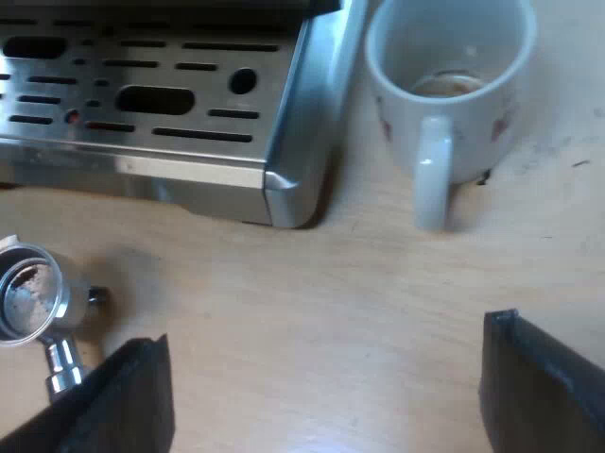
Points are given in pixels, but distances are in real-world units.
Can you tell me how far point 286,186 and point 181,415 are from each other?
6.02 inches

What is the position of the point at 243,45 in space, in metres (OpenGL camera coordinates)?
(-0.043, 0.122, -0.369)

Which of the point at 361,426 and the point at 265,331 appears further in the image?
the point at 265,331

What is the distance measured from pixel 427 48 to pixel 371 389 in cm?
20.6

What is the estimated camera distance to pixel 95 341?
381mm

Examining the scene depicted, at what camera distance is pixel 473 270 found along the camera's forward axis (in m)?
0.345

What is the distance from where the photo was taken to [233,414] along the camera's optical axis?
345 mm

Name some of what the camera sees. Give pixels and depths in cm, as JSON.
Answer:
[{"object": "white mug", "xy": [454, 85], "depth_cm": 37.6}, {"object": "metal holder", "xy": [33, 302], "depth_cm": 34.9}]

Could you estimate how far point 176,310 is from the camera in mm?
376

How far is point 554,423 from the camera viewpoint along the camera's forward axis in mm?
85

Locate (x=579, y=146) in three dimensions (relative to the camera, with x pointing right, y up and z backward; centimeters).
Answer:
(16.4, 5.5, -35.7)

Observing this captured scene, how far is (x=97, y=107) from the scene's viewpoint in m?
0.377

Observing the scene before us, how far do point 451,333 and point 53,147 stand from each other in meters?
0.274

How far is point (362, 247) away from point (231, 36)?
0.160m

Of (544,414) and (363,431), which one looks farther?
(363,431)

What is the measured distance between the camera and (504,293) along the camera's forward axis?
33.7 centimetres

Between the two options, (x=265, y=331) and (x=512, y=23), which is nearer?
(x=512, y=23)

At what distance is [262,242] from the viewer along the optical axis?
381 mm
